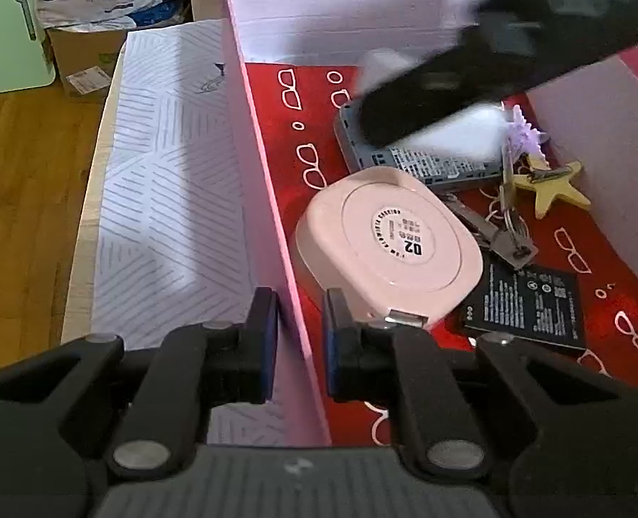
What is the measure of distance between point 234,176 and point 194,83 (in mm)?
90

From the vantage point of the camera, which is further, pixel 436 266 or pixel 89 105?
pixel 89 105

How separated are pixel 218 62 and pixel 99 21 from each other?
104.8 centimetres

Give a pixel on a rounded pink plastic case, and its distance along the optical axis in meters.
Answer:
(388, 253), 0.218 meters

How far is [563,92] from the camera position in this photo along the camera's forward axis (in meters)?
0.30

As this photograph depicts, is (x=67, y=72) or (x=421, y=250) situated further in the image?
(x=67, y=72)

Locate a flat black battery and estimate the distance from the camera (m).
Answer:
[527, 304], 0.245 m

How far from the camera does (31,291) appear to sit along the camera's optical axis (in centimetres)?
105.4

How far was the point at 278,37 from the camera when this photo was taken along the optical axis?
308mm

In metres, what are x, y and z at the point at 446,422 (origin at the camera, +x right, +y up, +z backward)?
(0.018, -0.023, -0.071)

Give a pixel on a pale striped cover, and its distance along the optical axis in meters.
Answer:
(169, 176), 0.291 meters

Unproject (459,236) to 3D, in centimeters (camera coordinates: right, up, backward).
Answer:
(6.3, 0.9, -23.6)

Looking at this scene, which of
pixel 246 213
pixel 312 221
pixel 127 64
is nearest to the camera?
pixel 312 221

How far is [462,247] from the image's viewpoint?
0.23 metres

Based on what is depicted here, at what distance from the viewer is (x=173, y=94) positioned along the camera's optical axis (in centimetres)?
33.0

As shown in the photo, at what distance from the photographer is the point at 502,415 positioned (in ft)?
0.26

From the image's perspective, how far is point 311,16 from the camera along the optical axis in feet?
0.99

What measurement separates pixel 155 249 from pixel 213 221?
34 mm

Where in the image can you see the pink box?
(266,176)

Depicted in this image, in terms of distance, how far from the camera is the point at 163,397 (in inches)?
2.94

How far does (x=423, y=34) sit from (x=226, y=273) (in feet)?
0.66
